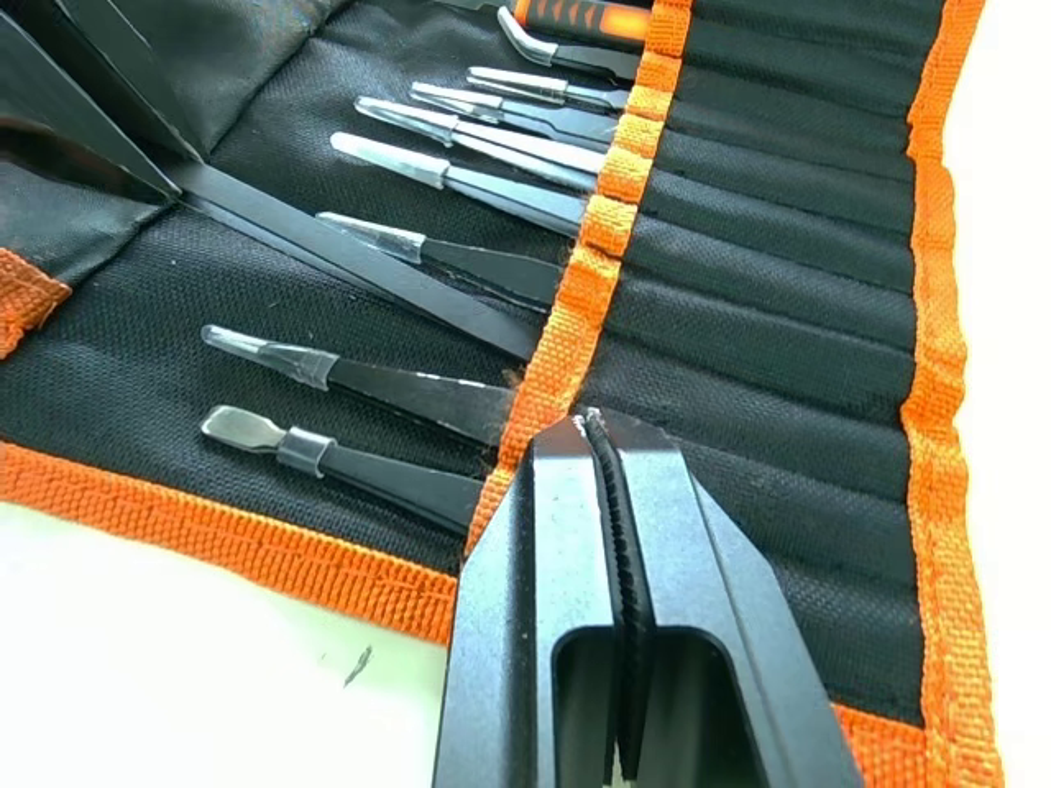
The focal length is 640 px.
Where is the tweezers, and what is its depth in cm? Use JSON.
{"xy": [549, 209], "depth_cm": 13.3}
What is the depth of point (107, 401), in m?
0.11
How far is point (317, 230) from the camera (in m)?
0.13
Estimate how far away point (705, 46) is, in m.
0.16
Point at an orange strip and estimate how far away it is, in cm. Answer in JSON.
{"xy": [30, 294], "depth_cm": 11.1}
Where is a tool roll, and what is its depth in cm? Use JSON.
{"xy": [757, 299], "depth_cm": 12.3}
